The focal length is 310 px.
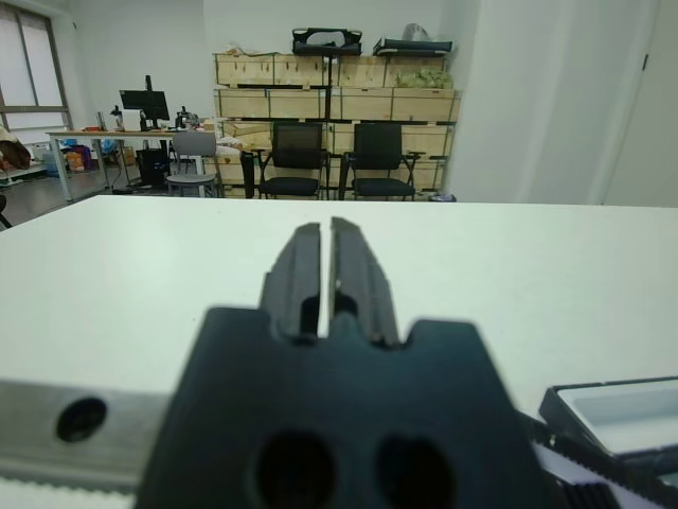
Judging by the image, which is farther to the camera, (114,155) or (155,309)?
(114,155)

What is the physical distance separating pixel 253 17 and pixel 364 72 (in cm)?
120.5

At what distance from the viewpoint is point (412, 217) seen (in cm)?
56.6

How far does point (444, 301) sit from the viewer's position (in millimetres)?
321

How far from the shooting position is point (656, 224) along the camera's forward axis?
1.810 feet

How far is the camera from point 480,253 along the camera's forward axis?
0.427 meters

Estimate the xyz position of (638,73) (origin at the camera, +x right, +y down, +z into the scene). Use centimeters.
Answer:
(222.9, -129.4, 209.5)

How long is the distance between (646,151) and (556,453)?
2.947 m

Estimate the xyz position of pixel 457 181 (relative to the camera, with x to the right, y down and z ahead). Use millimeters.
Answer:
(1235, -689, 2880)

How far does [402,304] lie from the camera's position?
31.6 cm

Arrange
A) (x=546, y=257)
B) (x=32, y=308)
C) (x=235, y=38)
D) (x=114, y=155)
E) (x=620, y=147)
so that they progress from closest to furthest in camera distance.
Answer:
(x=32, y=308) → (x=546, y=257) → (x=620, y=147) → (x=235, y=38) → (x=114, y=155)

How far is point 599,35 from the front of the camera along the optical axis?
7.007 ft

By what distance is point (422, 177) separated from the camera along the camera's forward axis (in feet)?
9.914

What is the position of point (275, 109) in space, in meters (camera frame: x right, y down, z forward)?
(-0.448, -1.391, 2.959)

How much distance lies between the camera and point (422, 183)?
9.990ft

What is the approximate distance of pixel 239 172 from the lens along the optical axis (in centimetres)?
282.8

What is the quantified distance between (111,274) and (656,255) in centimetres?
73.1

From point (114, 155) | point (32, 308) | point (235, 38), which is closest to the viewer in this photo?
point (32, 308)

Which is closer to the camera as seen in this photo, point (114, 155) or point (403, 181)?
point (403, 181)

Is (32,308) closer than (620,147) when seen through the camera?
Yes

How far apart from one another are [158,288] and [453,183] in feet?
9.840

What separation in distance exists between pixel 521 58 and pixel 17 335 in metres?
3.199

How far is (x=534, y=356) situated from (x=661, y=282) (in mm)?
263
